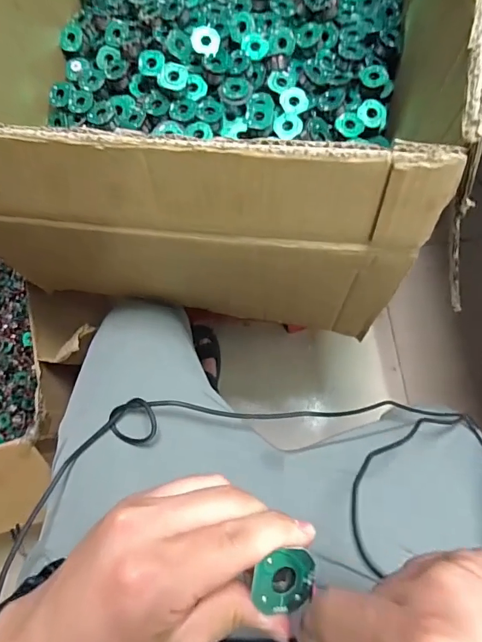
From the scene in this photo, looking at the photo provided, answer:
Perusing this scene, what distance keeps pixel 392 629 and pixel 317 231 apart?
0.252 metres

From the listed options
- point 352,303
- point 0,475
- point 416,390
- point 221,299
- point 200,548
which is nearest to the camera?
point 200,548

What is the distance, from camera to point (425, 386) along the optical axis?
1.021 meters

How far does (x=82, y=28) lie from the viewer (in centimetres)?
56.5

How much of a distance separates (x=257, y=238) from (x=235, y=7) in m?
0.374

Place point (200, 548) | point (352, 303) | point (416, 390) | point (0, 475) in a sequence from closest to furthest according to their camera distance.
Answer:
point (200, 548) → point (352, 303) → point (0, 475) → point (416, 390)

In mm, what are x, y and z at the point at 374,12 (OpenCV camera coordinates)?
(166, -383, 535)

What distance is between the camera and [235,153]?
0.925ft

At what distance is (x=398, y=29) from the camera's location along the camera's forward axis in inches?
21.34

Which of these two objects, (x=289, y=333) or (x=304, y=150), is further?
(x=289, y=333)

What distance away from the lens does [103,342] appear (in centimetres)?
51.8

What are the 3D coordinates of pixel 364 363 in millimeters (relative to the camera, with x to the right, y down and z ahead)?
(298, 102, 1037)

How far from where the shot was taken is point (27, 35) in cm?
50.7

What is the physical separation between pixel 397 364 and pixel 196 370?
0.658 m

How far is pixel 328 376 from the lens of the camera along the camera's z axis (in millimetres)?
1054

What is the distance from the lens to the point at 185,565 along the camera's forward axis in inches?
7.02

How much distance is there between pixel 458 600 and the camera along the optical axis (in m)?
0.152

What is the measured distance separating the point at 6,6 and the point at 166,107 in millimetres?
194

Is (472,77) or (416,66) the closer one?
(472,77)

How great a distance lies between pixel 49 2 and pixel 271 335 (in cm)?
75.3

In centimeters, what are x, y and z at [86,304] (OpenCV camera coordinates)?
(-24.1, -2.5, 66.9)

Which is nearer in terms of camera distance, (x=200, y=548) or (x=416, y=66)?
(x=200, y=548)

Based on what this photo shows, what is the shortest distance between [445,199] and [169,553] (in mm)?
265
